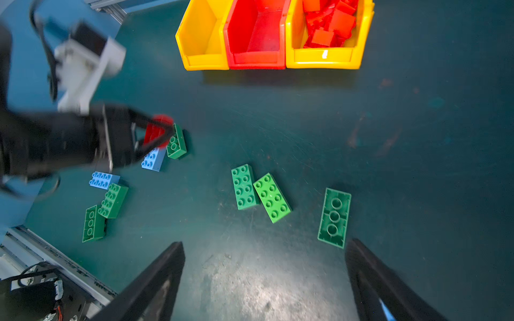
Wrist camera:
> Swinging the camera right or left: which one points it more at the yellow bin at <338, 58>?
right
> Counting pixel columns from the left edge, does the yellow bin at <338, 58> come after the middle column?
yes
